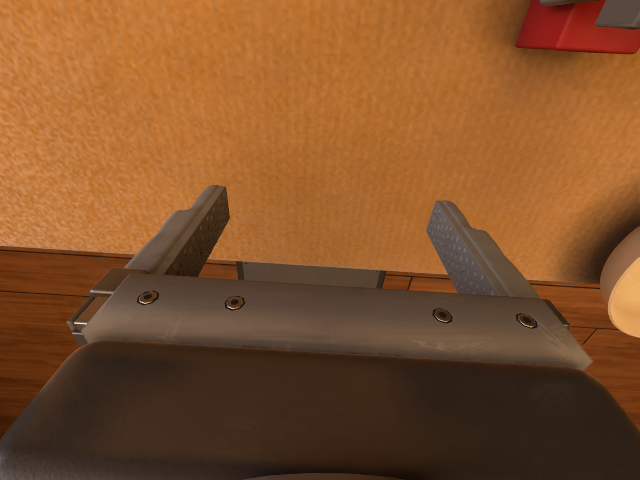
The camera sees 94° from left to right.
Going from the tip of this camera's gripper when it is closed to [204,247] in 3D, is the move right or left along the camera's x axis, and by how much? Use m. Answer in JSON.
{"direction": "left", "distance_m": 0.056}

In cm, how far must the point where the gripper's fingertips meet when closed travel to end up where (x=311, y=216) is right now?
14.4

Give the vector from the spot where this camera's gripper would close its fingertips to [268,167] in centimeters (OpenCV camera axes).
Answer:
(-5.4, -5.1, 11.5)

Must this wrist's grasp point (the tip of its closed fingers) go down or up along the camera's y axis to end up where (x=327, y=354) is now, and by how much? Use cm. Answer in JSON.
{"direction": "down", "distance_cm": 4.1}

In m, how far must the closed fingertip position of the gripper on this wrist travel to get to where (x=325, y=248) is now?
0.17

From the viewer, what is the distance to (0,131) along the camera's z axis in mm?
265

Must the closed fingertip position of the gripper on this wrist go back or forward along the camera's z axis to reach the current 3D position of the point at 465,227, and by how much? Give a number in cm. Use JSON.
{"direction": "back", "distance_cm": 2.9}

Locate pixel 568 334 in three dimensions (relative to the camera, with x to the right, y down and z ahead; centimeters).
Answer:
(5.8, 2.2, 7.0)

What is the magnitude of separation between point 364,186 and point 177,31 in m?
0.19

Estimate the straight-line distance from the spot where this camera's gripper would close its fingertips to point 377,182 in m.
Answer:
0.14

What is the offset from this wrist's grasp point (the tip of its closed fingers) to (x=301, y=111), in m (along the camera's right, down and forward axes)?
(-0.021, -0.091, 0.086)

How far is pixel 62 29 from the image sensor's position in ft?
0.73

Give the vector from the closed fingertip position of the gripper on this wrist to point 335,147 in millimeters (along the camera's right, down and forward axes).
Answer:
(8, -66, 103)

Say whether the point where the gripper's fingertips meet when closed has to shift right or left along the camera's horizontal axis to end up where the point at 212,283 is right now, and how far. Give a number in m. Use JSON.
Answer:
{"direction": "left", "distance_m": 0.033}

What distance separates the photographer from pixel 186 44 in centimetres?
22.5

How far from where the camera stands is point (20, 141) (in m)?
0.27

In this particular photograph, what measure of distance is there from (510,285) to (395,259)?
23.4cm

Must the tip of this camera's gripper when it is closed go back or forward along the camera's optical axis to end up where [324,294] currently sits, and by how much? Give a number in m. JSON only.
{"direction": "back", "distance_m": 0.087}

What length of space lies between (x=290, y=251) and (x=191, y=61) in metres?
0.20

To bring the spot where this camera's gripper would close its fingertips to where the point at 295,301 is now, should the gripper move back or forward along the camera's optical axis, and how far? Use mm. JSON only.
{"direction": "back", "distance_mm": 90}
